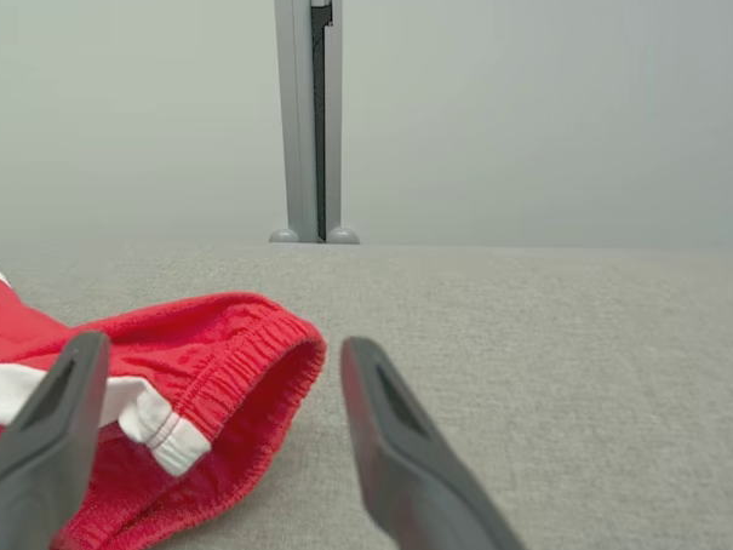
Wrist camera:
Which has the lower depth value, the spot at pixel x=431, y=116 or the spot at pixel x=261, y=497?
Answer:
The spot at pixel x=261, y=497.
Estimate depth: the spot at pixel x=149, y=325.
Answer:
0.191 metres.
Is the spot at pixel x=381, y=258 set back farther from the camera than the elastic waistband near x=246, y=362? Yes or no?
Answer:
Yes.
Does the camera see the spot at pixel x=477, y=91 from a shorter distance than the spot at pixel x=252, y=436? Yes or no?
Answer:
No.
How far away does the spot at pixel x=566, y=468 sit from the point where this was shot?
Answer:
0.241 metres.
